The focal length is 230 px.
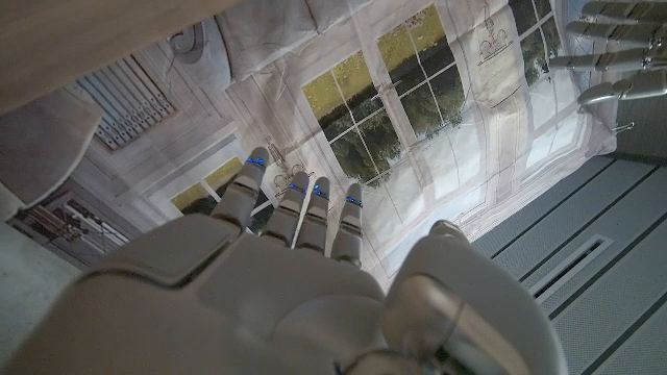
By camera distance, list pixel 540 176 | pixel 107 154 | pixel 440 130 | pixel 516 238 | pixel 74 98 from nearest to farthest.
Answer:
pixel 74 98, pixel 107 154, pixel 440 130, pixel 540 176, pixel 516 238

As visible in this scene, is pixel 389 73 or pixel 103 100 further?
pixel 389 73

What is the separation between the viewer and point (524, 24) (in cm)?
57.5

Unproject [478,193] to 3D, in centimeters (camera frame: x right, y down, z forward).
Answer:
(43.3, -0.7, 71.1)

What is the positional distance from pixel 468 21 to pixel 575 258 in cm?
150.1

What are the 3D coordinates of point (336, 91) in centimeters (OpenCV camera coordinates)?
(-0.4, -21.3, 51.1)

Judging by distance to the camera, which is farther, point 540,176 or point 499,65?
point 540,176

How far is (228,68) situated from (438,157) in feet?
1.65

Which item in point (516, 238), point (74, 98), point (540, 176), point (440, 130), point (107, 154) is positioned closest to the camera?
point (74, 98)

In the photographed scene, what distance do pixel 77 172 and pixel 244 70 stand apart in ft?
1.11

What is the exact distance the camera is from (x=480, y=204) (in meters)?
0.76

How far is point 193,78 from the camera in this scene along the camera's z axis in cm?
43.0

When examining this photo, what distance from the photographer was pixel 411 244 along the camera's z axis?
69.8cm

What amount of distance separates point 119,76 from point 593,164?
2.69 metres

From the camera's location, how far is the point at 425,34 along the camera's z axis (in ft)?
1.70

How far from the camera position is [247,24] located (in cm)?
42.7

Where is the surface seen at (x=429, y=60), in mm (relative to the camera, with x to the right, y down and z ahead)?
(211, -285, 531)

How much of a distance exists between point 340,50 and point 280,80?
0.14m

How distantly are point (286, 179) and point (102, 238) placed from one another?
368mm

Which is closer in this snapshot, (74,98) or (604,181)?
(74,98)

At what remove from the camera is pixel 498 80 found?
1.913ft

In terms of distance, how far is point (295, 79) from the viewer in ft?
1.57

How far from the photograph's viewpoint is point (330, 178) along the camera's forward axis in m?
0.58
